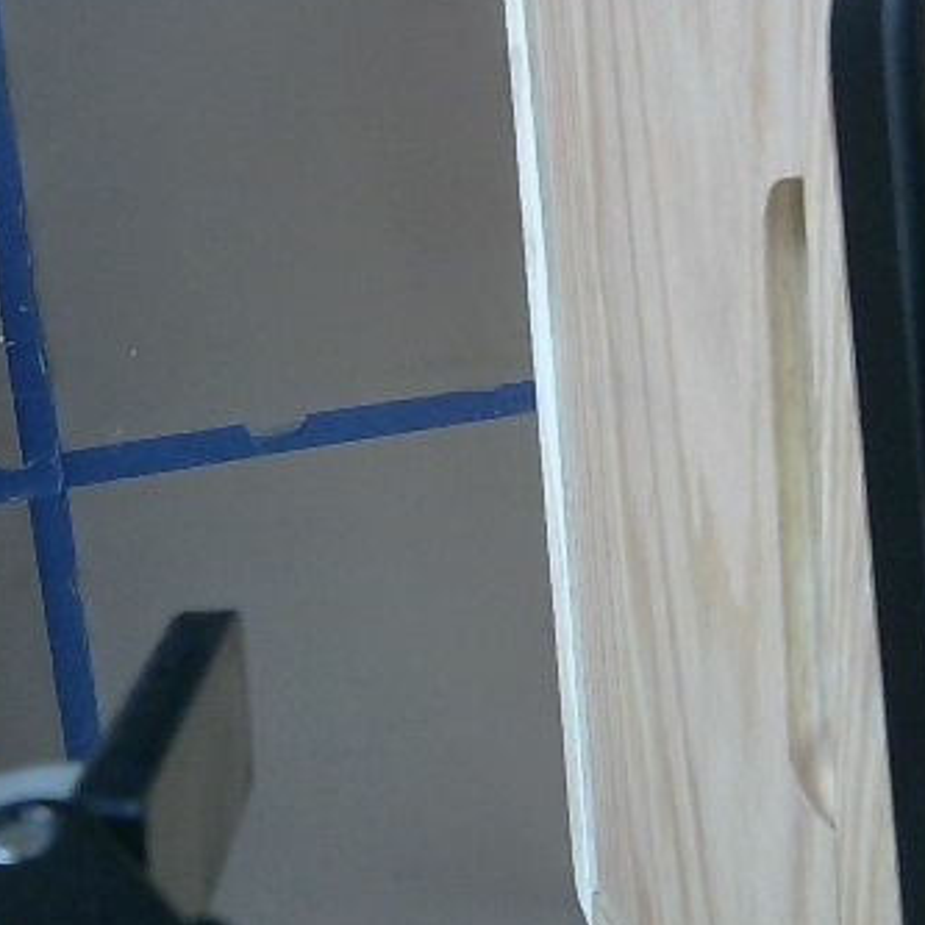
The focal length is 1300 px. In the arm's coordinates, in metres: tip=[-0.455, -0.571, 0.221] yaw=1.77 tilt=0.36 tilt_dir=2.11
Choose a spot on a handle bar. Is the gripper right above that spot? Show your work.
Handle bar: pixel (920, 395)
Where the gripper would land: (337, 414)
Offset right in the picture ≈ 0.026 m
Offset up in the picture ≈ 0.033 m
Picture right, in the arm's axes = (cos(yaw), sin(yaw)) = (cos(1.77), sin(1.77)) = (-0.198, 0.980)
Picture up, in the arm's axes = (-sin(yaw), cos(yaw)) = (-0.980, -0.198)
Move = offset right * picture right + offset up * picture up = 0.026 * (-0.198, 0.980) + 0.033 * (-0.980, -0.198) = (-0.037, 0.019) m
New position = tip + move = (-0.455, -0.571) + (-0.037, 0.019) = (-0.492, -0.552) m
Distance to move = sqrt((-0.037)^2 + 0.019^2) = 0.042 m
Lined up (within 0.02 m)? 0.042 >= 0.02, so no
